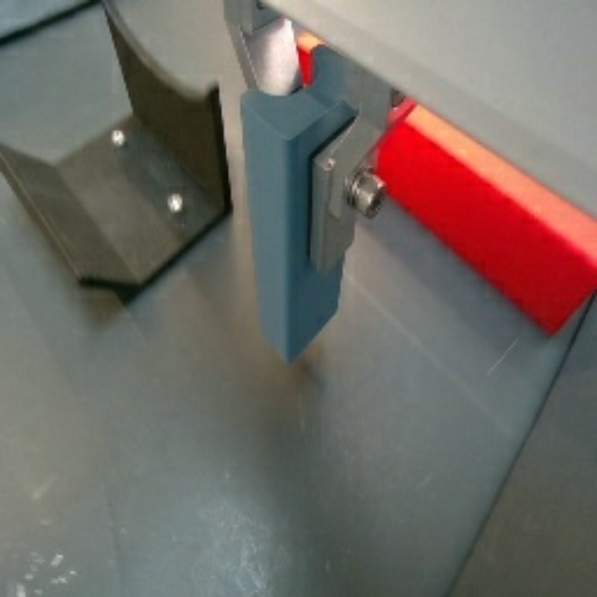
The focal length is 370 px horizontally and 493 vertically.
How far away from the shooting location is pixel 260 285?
6.70 inches

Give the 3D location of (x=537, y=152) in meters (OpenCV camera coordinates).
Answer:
(0.042, -0.019, 0.062)

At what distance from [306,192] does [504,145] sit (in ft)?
0.242

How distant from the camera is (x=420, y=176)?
243mm

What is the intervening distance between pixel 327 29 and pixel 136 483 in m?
0.177

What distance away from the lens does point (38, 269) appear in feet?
0.785

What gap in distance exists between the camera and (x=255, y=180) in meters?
0.136

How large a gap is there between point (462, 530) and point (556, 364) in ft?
0.330

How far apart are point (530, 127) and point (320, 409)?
6.22 inches

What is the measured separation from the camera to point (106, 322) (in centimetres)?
22.3

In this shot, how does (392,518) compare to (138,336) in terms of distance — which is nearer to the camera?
(392,518)

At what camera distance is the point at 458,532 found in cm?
17.5

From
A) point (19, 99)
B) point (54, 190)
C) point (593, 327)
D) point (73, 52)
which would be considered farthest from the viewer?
point (73, 52)

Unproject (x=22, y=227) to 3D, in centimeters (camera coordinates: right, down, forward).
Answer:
(-19.1, -3.8, 25.5)

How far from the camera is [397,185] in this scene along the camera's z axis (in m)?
0.263

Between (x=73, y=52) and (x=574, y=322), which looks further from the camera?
(x=73, y=52)

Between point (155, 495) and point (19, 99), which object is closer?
point (155, 495)

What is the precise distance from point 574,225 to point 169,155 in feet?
0.873

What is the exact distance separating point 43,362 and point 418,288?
0.232 m

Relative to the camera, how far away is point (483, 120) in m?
0.066

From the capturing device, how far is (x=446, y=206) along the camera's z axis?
23.9 cm

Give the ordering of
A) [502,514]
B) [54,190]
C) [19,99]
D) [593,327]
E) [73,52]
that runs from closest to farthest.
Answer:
[502,514] → [593,327] → [54,190] → [19,99] → [73,52]

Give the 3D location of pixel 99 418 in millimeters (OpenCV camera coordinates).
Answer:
(-105, 49, 197)
